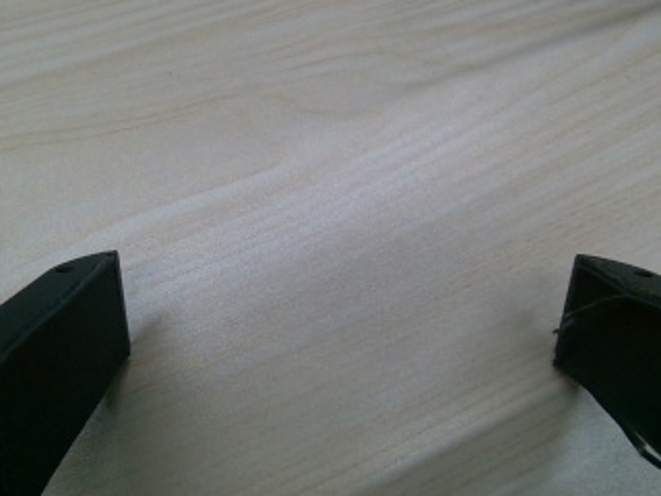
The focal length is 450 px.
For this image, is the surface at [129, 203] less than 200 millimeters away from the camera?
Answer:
yes
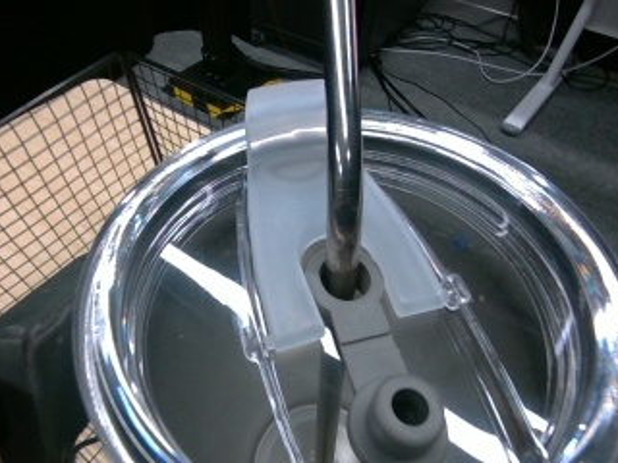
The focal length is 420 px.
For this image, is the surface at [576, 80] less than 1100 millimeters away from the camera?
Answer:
no
